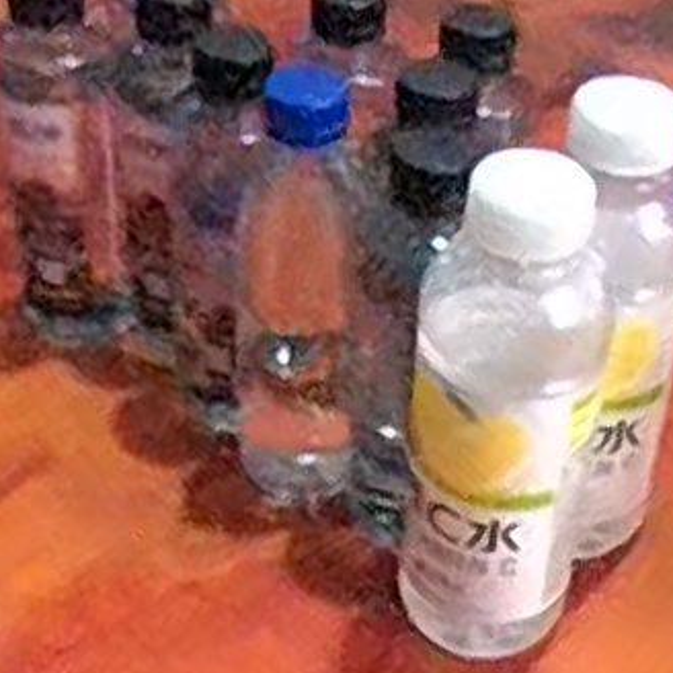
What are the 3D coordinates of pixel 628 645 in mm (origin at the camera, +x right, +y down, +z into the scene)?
(114, 121, 566)

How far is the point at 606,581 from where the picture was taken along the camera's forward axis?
23.19 inches

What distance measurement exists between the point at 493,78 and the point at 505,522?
0.196 meters

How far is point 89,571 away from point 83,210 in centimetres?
16.1

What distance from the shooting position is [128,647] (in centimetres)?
55.9

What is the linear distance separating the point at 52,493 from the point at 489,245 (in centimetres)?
25.2

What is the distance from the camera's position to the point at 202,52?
2.044 ft

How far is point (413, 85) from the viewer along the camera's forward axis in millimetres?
578

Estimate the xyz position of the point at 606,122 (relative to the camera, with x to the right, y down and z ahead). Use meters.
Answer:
(0.093, -0.074, 0.500)

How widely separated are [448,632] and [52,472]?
0.188 metres

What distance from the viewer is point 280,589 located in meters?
0.589

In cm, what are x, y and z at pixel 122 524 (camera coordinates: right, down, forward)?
(-8.8, 7.8, 61.3)

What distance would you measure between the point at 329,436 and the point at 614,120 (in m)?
0.203

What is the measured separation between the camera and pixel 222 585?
0.587 m

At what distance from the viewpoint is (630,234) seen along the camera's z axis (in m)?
0.512

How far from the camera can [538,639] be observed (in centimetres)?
56.5

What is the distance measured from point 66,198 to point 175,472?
0.421ft

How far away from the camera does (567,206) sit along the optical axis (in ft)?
1.508
